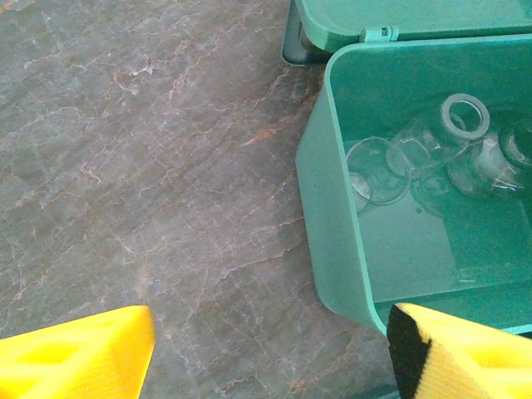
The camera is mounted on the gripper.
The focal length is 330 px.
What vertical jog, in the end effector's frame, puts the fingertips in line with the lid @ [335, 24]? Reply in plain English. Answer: The TCP, moving up or down in gripper coordinates to center on the lid @ [335, 24], needs to go 8.2 cm up.
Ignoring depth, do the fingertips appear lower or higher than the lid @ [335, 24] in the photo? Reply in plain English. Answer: The fingertips are lower in the photo.
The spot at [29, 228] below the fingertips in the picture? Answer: No.
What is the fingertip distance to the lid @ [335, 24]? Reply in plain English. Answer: Distance from the claw tips to the lid @ [335, 24] is estimated at 16.8 cm.
